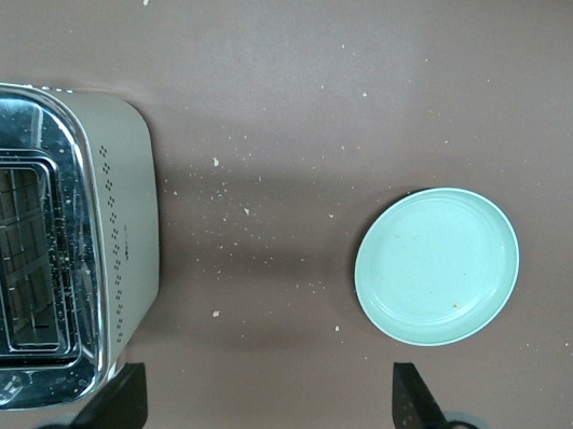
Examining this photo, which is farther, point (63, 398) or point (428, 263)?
point (428, 263)

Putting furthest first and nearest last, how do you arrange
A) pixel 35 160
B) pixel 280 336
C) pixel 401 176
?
pixel 280 336, pixel 401 176, pixel 35 160

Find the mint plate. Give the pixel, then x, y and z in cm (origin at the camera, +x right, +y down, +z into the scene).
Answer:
[435,264], at (18.3, 6.1, 50.7)

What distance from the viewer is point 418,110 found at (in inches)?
18.40

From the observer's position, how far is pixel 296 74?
45.4cm

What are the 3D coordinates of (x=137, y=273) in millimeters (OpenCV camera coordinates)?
(-141, 56, 399)

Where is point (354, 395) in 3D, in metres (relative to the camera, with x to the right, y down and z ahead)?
(0.090, 0.240, 0.552)

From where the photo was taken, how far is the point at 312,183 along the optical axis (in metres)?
0.482

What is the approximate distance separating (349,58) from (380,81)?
0.140 feet

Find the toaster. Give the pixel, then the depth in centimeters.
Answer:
(121,230), 35.1 centimeters

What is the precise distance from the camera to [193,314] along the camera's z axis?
0.514m

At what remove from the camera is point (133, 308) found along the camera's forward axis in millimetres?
390

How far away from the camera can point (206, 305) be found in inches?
20.14

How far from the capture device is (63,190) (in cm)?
28.9

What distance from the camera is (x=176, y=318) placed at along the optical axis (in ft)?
1.686

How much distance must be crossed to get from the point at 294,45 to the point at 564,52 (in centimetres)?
30.5

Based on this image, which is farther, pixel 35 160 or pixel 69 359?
pixel 69 359

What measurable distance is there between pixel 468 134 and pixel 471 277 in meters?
0.177

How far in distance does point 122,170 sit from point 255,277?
212 mm
